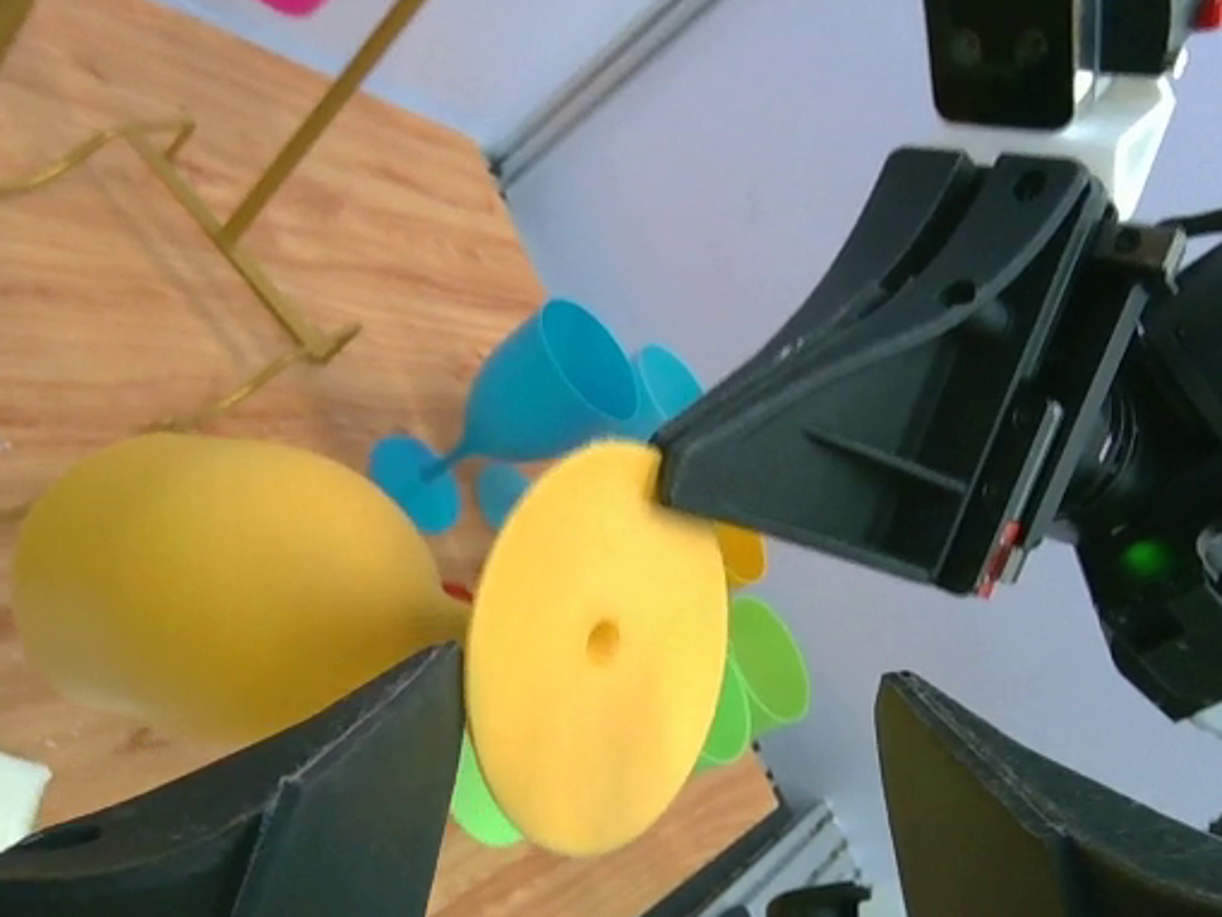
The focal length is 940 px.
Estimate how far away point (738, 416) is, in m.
0.18
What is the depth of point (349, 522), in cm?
20.5
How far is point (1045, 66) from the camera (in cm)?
22.7
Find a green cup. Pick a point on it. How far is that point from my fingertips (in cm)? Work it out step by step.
Where the fingertips would meet: at (667, 680), depth ≈ 14.9 cm
Green cup: at (767, 656), depth ≈ 59.0 cm
Forward = object depth - fingertip depth = 59.0 - 14.9 = 44.1 cm
Right of the fingertips ≈ 6.0 cm
Down from the fingertips ≈ 4.0 cm
Distance = sqrt(forward^2 + right^2 + down^2) = sqrt(44.1^2 + 6.0^2 + 4.0^2) = 44.7 cm
